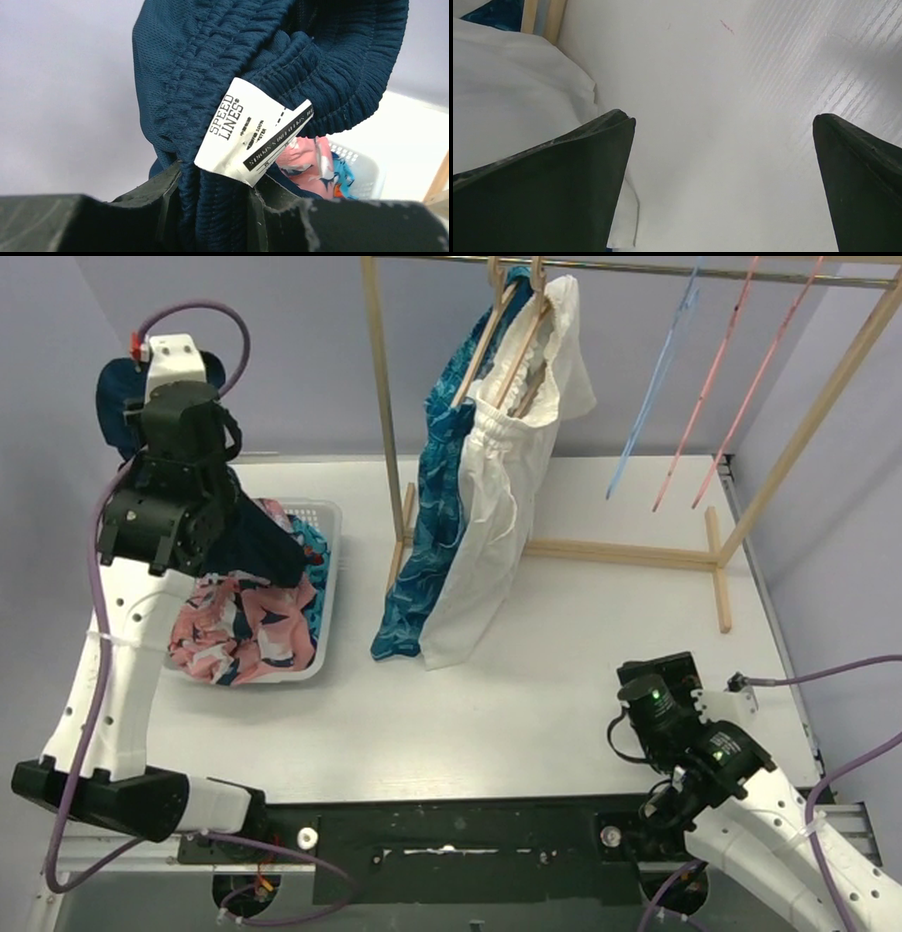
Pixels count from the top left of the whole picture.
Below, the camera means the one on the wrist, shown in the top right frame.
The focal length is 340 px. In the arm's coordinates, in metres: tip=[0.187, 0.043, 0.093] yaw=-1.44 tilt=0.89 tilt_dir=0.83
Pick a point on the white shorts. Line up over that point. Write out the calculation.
White shorts: pixel (469, 89)
Going straight down, the gripper lands at: (811, 83)
Gap right in the picture ≈ -0.288 m
Gap up in the picture ≈ -0.032 m
Picture right, in the arm's axes = (cos(yaw), sin(yaw)) = (cos(-1.44), sin(-1.44)) = (0.130, -0.991)
Picture up, in the arm's axes = (-sin(yaw), cos(yaw)) = (0.991, 0.130)
Move = gap right * picture right + gap up * picture up = -0.288 * (0.130, -0.991) + (-0.032) * (0.991, 0.130) = (-0.069, 0.281) m
Goal = tip + move = (0.187, 0.043) + (-0.069, 0.281) = (0.118, 0.324) m
Distance to move = sqrt((-0.069)^2 + 0.281^2) = 0.289 m
Lined up before moving (within 0.02 m)? 0.289 >= 0.02, so no
